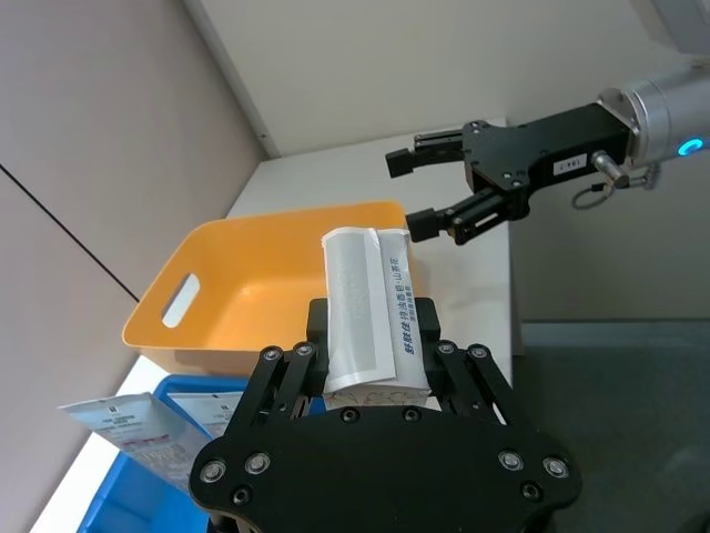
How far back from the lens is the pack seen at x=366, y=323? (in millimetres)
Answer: 151
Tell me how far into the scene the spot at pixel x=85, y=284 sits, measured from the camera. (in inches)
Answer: 23.7
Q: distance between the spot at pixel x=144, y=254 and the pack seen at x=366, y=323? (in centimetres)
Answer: 65.1
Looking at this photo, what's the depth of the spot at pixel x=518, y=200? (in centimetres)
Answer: 25.2
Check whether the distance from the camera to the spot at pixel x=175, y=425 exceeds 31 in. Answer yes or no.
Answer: no
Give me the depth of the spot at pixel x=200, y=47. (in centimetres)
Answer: 81.9
